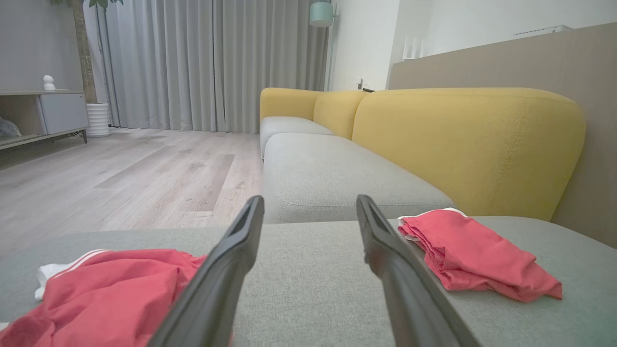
Operator: checking depth order, the spot at pixel (89,31) or the spot at pixel (244,172) nearer the camera?
A. the spot at pixel (244,172)
B. the spot at pixel (89,31)
Robot: A.
Operator: depth from camera for the spot at pixel (458,198)
A. 24 centimeters
B. 76 centimeters
C. 43 centimeters
Robot: B.
Operator: What's the spatial distance between the spot at pixel (244,172) and the spot at pixel (89,31)?
A. 190 centimeters
B. 280 centimeters
C. 129 centimeters
Robot: B.
Operator: How far off is the spot at pixel (91,32) from whoever took this picture?
A. 62 centimeters
B. 263 centimeters
C. 127 centimeters
Robot: B.
Operator: What distance is there between the spot at pixel (458,198) and the spot at pixel (91,32)?
A. 402 centimeters
B. 246 centimeters
Robot: A.
Operator: how far between the spot at pixel (419,170) and the spot at pixel (174,103)
A. 119 centimeters
B. 335 centimeters
C. 200 centimeters
Robot: B.
